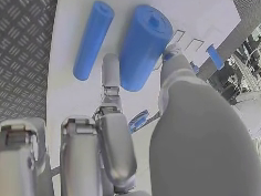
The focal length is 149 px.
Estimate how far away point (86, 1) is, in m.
0.08
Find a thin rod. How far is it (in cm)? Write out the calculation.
Pixel: (92, 39)
Opposite edges: (80, 80), (105, 3)
Span in pixels = √((105 - 80)² + (80 - 3)²) = 81 px
Actual span ≈ 5.0 cm
Distance = focal length × actual span / span in pixels = 149 × 5.0 / 81 = 9.2 cm
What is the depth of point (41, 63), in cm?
10.0
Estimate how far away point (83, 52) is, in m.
0.10
